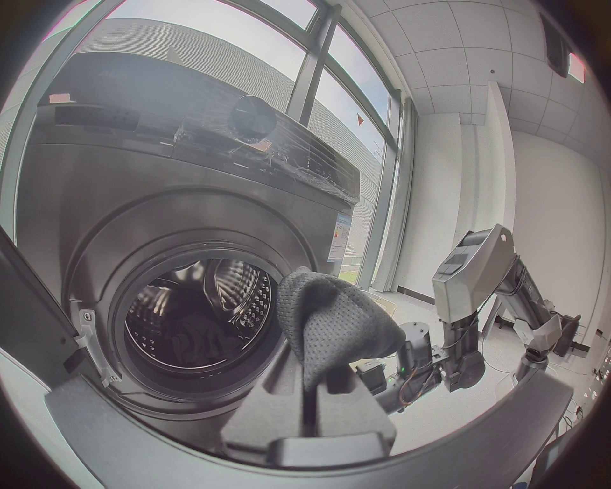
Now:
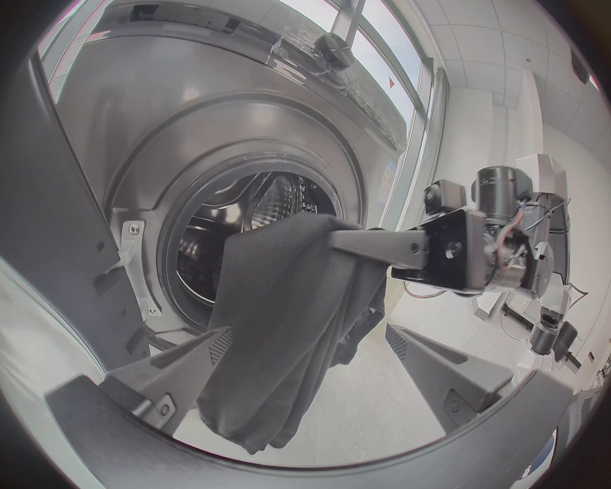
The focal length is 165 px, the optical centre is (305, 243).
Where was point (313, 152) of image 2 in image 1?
[239, 232]
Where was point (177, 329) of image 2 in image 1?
[139, 392]
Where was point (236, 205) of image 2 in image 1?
[199, 263]
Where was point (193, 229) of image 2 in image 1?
[159, 289]
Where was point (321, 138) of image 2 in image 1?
[246, 217]
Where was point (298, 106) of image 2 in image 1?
[214, 192]
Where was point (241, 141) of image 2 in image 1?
[160, 238]
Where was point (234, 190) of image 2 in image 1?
hidden
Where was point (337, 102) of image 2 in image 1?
[260, 175]
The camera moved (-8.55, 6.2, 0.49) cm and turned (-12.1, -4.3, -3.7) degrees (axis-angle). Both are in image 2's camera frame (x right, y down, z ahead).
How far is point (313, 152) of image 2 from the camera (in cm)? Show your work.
In image 1: (239, 232)
Lens distortion: too large to triangulate
Depth by eye ~ 21.9 cm
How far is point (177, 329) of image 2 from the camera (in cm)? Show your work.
In image 1: (139, 392)
Lens distortion: too large to triangulate
Depth by eye ~ 19.1 cm
